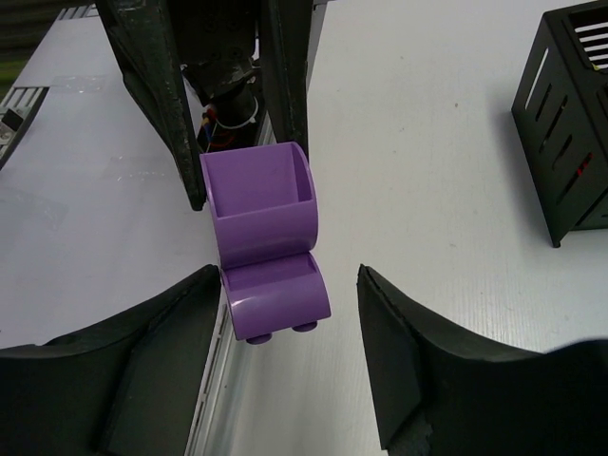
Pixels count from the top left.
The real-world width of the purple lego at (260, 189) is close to 31 mm.
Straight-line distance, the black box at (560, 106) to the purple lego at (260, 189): 339 mm.
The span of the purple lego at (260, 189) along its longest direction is 60 mm.
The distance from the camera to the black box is 334 mm.
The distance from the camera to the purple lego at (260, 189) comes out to 125 mm.
